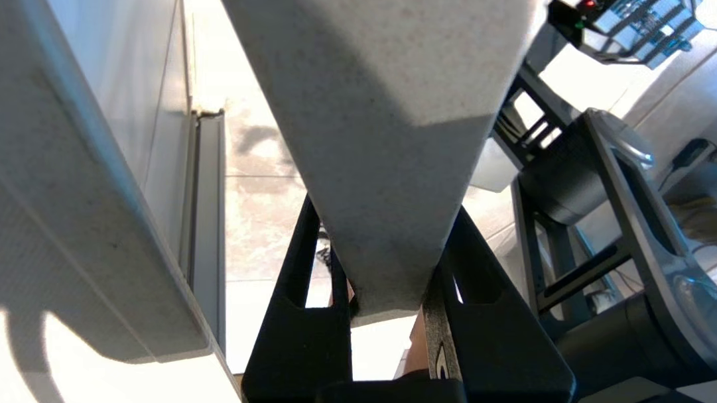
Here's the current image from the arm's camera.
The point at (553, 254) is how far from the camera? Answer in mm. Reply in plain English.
The image puts the point at (553, 254) at a depth of 632 mm.
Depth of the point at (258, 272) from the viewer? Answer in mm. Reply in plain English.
The distance between the camera and the point at (258, 272) comes out to 1525 mm.
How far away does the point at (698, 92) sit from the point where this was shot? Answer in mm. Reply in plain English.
The z-distance from the camera to the point at (698, 92) is 1335 mm.
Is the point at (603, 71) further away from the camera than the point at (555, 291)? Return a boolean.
True
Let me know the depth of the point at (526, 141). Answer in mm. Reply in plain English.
In camera coordinates, the point at (526, 141) has a depth of 738 mm.
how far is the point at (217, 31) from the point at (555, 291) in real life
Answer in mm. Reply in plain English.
The straight-line distance between the point at (555, 291) and the point at (217, 31) is 800 mm.
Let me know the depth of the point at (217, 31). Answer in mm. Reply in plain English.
The point at (217, 31) sits 882 mm from the camera.
